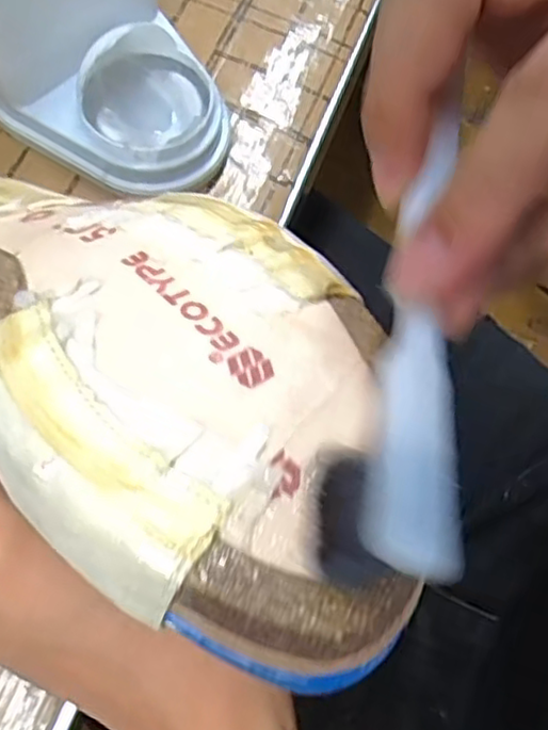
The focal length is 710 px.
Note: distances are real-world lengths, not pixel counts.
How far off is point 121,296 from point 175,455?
44 millimetres

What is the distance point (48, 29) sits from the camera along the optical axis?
321 millimetres

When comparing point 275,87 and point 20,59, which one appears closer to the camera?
point 20,59

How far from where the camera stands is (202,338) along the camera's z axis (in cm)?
14.8

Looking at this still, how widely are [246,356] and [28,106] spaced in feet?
0.85

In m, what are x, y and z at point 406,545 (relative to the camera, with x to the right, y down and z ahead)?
(0.020, 0.027, 0.111)

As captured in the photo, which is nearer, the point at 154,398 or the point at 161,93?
the point at 154,398

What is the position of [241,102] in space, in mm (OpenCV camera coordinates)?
(-18, -147, 389)

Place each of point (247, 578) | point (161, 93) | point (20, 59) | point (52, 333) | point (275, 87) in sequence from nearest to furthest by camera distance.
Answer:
point (247, 578)
point (52, 333)
point (20, 59)
point (161, 93)
point (275, 87)

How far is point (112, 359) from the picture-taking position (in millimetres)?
140

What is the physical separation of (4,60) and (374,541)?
0.975 ft

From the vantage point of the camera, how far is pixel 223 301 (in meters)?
0.16

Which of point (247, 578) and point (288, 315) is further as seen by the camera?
point (288, 315)

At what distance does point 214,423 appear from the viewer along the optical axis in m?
0.13

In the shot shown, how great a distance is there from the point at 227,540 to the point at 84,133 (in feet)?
0.89

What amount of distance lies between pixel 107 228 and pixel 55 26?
0.20 meters

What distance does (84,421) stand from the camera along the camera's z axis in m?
0.13

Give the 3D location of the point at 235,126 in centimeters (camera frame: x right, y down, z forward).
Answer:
(-2.1, -13.2, 38.4)

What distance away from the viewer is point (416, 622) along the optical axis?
0.39 metres

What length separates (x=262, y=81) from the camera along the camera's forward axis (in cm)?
39.4

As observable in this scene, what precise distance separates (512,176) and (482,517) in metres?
0.35

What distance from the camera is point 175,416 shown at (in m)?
0.13

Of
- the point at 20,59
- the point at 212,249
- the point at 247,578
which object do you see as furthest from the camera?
the point at 20,59
